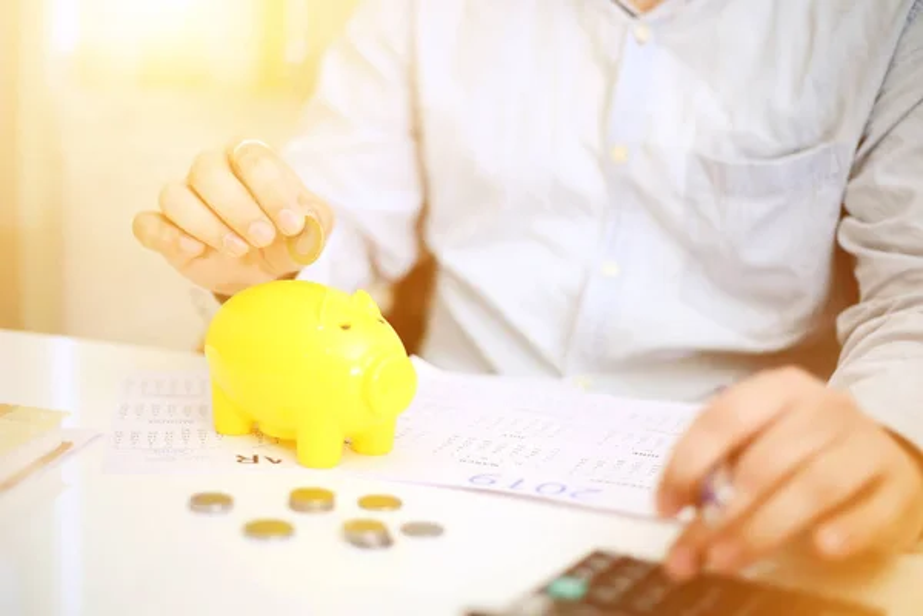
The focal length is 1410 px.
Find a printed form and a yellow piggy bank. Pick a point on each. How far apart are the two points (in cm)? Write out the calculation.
Printed form: pixel (434, 438), depth ≈ 69.6 cm
Yellow piggy bank: pixel (308, 370), depth ≈ 63.7 cm
Gap across the image ≈ 6.6 cm
Depth gap = 69.6 - 63.7 = 5.9 cm
Total distance = sqrt(gap across the image^2 + depth gap^2) = sqrt(6.6^2 + 5.9^2) = 8.9 cm
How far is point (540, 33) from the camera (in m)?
0.949
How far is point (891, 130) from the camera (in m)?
0.862
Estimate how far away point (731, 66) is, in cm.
89.4
